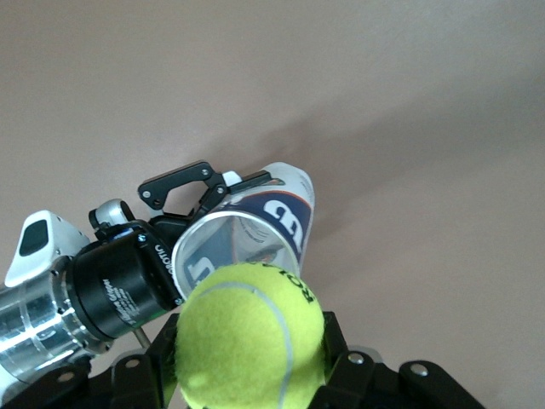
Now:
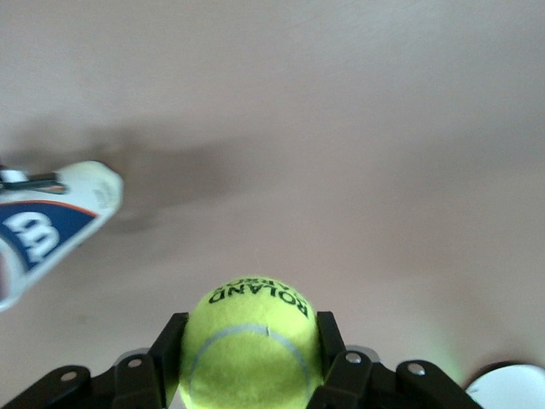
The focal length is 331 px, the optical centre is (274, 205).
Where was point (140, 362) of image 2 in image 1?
on the gripper
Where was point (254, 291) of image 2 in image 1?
moved
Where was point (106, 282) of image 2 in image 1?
hidden
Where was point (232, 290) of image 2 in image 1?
moved
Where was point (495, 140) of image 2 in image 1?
out of view
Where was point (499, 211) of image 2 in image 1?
out of view
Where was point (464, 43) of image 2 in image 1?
out of view
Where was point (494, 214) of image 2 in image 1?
out of view
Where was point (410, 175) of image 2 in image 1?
out of view
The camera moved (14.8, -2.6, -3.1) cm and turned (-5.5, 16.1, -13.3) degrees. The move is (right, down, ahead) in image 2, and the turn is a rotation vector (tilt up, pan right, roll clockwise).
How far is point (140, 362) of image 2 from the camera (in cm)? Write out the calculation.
Match in image 1: it moves with the camera, so can't triangulate
Depth by eye ≈ 11.2 cm
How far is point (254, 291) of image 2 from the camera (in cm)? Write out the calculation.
Match in image 1: it moved, so can't triangulate
Depth by eye ≈ 14.0 cm
